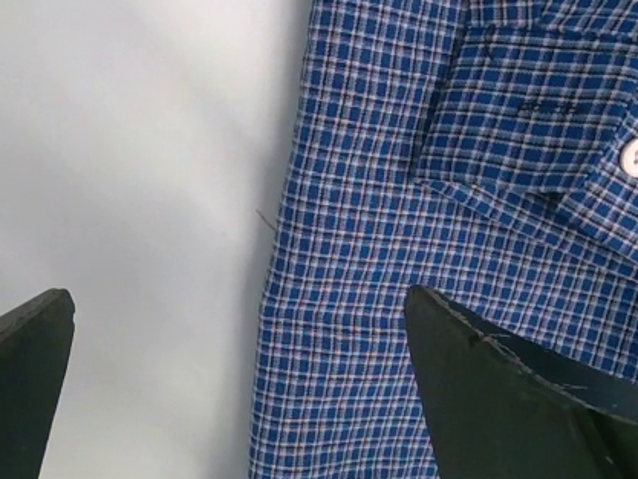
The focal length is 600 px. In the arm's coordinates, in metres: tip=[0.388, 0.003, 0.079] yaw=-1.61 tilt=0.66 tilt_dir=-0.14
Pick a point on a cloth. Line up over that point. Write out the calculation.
Cloth: at (519, 19)
Spot straight below the gripper: (221, 227)
Error right in the picture ≈ 0.096 m
Error up in the picture ≈ 0.070 m
Picture right, in the arm's axes = (cos(yaw), sin(yaw)) = (cos(-1.61), sin(-1.61)) = (-0.039, -0.999)
Picture up, in the arm's axes = (-sin(yaw), cos(yaw)) = (0.999, -0.039)
Move = error right × picture right + error up × picture up = 0.096 × (-0.039, -0.999) + 0.070 × (0.999, -0.039) = (0.066, -0.099) m
Goal = tip + move = (0.388, 0.003) + (0.066, -0.099) = (0.454, -0.096) m
Length of the move = √(0.066² + (-0.099)²) = 0.119 m
Lined up already (within 0.02 m)? 0.119 ≥ 0.02, so no
